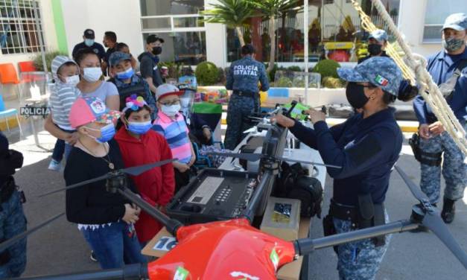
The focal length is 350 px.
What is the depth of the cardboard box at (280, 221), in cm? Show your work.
Edges: (280, 197), (280, 238)
True span ≈ 26.5 cm
Span in the image = 238 − 197 = 41 px
Distance = focal length × true span ÷ span in the image = 350 × 26.5 ÷ 41 = 226.2 cm
